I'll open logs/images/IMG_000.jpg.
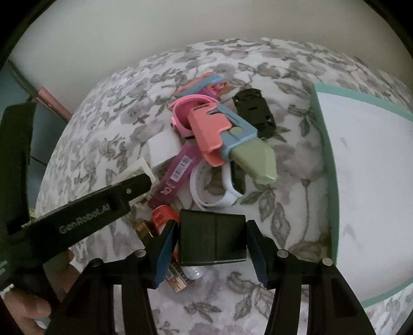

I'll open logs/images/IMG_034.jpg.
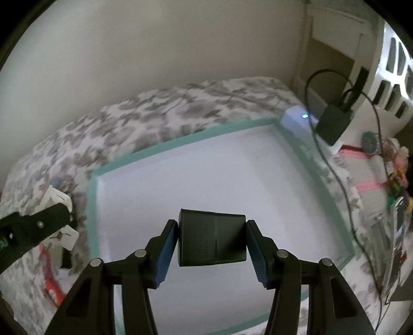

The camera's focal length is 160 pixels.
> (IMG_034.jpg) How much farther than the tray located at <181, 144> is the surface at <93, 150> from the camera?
1.6 in, approximately.
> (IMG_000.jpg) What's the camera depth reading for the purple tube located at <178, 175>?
Roughly 5.9 in.
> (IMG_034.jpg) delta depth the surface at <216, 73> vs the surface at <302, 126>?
It's 5.9 in deeper.
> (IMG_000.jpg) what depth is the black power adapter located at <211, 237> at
4.2 in.
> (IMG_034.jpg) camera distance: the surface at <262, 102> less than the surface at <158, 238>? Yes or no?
no
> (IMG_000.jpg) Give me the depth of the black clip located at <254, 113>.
It's about 5.8 in away.
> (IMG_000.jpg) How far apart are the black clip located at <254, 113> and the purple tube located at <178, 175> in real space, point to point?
It comes to 3.9 in.
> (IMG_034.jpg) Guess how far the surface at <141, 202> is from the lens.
Its depth is about 7.6 in.
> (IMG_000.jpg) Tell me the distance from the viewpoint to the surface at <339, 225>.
About 3.3 in from the camera.
